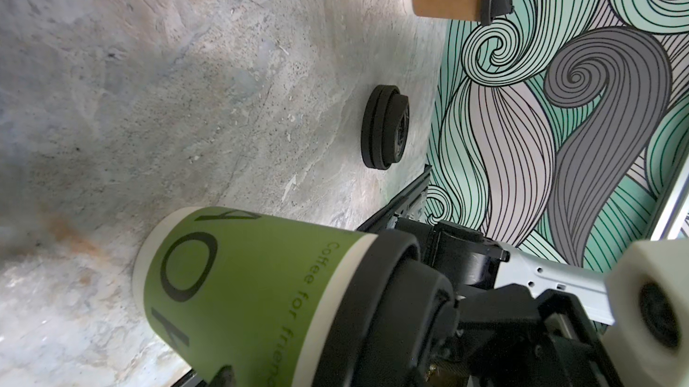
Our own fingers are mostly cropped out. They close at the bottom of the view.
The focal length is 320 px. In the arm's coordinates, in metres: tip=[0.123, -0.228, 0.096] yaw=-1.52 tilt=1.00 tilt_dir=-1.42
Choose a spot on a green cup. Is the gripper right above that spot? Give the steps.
Green cup: pixel (239, 301)
Going straight down, the gripper lands at: (257, 353)
Offset right in the picture ≈ 0.005 m, after correcting for the viewing angle (in raw pixels, the point is left of the landing spot)
Offset up in the picture ≈ 0.012 m
Picture right, in the arm's axes = (cos(yaw), sin(yaw)) = (cos(-1.52), sin(-1.52)) = (0.051, -0.999)
Picture up, in the arm's axes = (-sin(yaw), cos(yaw)) = (0.999, 0.051)
Move = offset right · picture right + offset up · picture up = 0.005 · (0.051, -0.999) + 0.012 · (0.999, 0.051) = (0.012, -0.004) m
Goal = tip + move = (0.123, -0.228) + (0.012, -0.004) = (0.135, -0.232) m
Distance to move = √(0.012² + (-0.004)²) = 0.013 m
Lined up (within 0.02 m)? 0.013 < 0.02, so yes
